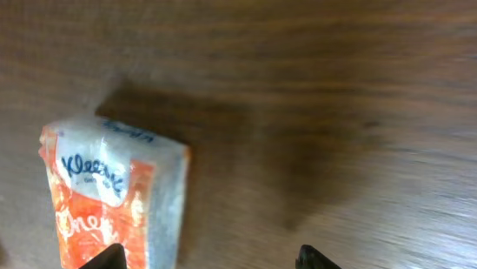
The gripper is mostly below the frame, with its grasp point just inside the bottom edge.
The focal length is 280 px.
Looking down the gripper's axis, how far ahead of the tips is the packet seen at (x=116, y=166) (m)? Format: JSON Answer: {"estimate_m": 0.014}
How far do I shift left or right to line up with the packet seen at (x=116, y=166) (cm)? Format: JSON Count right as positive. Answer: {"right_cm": -3.2}
